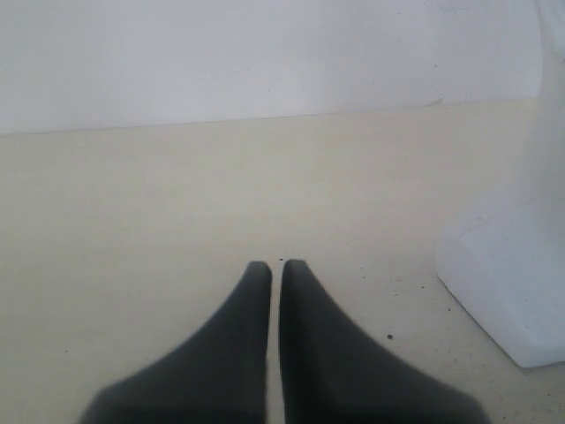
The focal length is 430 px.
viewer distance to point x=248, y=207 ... 48cm.
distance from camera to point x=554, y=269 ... 28cm.
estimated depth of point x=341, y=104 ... 69cm.
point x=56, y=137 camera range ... 66cm.
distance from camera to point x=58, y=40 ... 59cm.
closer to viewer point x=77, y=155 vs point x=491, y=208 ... Point x=491, y=208.
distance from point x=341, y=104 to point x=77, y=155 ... 40cm.
